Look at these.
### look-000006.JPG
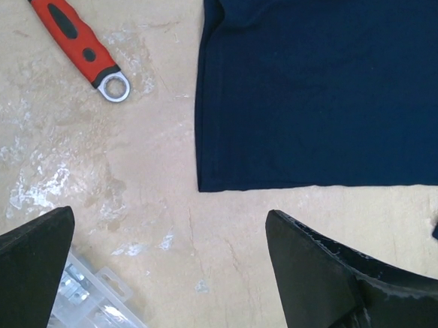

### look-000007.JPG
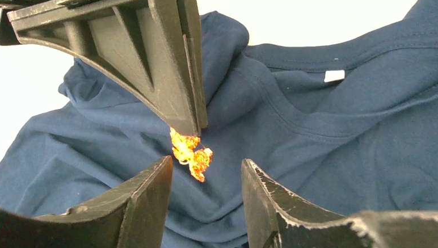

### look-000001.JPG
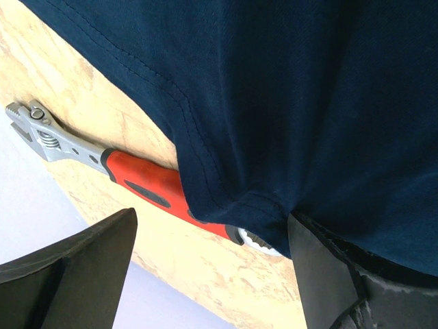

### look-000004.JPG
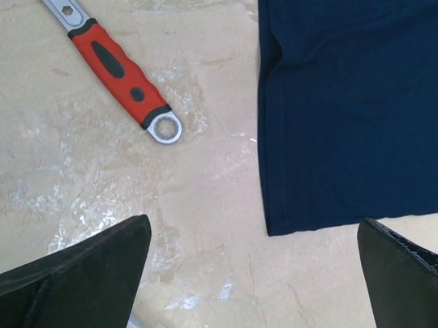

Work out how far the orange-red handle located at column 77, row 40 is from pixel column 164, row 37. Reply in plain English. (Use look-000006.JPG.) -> The vector from the orange-red handle located at column 77, row 40 to pixel column 164, row 37 has a length of 0.091 m.
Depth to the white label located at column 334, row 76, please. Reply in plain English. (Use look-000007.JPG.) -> Measured from the camera, the white label located at column 334, row 76 is 0.199 m away.
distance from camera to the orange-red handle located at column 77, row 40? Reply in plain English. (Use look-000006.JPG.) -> By my estimate, the orange-red handle located at column 77, row 40 is 0.307 m from the camera.
